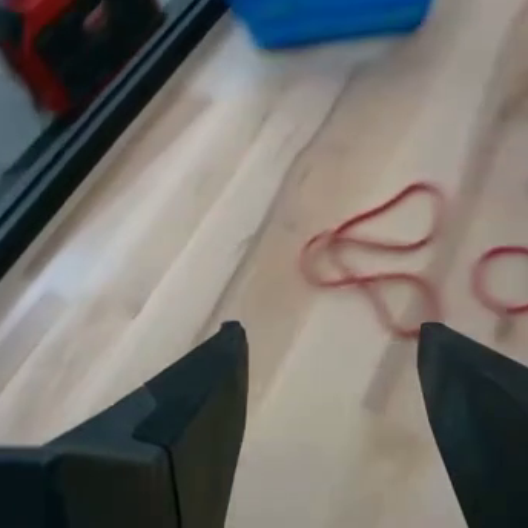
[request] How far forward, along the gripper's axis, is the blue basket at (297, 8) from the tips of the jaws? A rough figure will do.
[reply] 28 centimeters
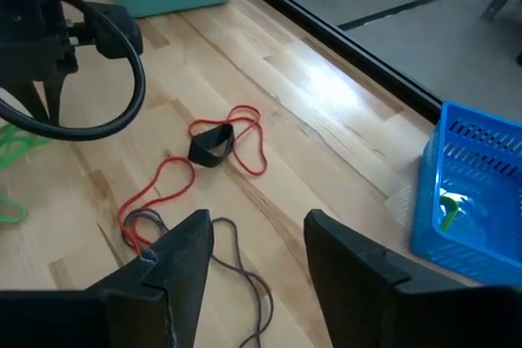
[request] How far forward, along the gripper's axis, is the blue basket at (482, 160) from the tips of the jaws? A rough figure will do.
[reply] 20 centimeters
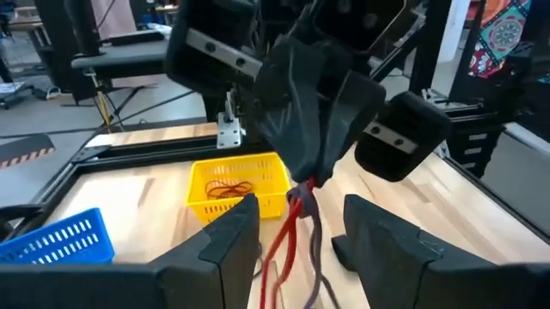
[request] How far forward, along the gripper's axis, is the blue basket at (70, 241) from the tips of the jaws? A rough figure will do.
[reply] 22 centimeters
